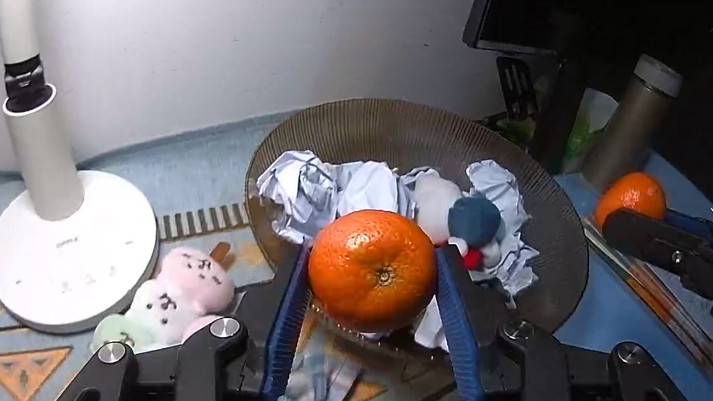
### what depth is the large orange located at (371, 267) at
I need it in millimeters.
104

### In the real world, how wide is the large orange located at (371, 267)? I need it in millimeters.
37

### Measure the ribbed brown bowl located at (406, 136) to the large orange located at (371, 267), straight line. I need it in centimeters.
30.2

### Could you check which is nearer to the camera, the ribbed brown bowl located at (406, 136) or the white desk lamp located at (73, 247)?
white desk lamp

